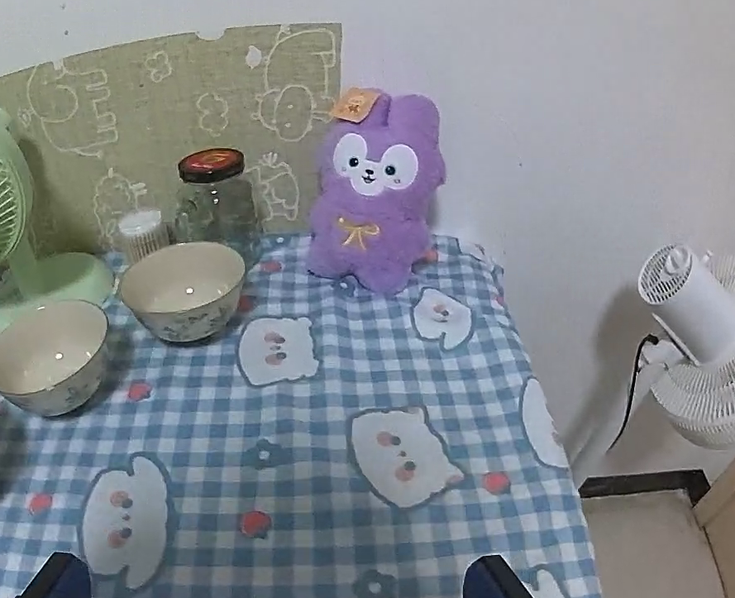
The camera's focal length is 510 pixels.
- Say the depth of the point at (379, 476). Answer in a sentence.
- The distance from the camera to the point at (379, 476) is 0.378m.
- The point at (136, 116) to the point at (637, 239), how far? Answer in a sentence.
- The segment joining the point at (136, 116) and the point at (637, 239) has a length of 0.702m.
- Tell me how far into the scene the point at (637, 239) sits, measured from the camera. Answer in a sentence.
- By my estimate, the point at (637, 239) is 0.705m from the camera.
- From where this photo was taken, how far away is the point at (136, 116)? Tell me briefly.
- The depth of the point at (136, 116) is 0.535m.
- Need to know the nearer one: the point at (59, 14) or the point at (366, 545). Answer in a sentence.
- Of the point at (59, 14) and the point at (366, 545), the lower depth value goes to the point at (366, 545).
